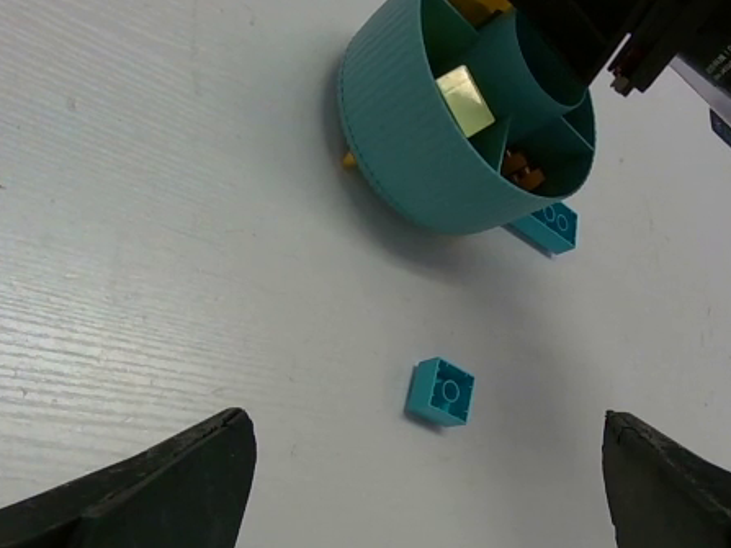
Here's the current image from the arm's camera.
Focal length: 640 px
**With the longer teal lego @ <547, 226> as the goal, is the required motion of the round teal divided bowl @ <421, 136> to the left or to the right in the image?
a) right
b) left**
a)

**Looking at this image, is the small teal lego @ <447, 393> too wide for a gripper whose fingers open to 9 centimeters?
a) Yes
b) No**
b)

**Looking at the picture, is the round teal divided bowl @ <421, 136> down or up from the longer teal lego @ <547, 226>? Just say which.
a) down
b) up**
b)

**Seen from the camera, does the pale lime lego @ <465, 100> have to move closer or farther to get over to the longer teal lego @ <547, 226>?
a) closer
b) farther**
b)

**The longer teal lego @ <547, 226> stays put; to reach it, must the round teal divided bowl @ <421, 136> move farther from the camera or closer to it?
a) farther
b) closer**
a)

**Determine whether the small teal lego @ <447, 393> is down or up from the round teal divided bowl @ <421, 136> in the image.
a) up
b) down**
b)

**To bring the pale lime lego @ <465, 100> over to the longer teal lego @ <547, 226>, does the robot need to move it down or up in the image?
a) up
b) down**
b)

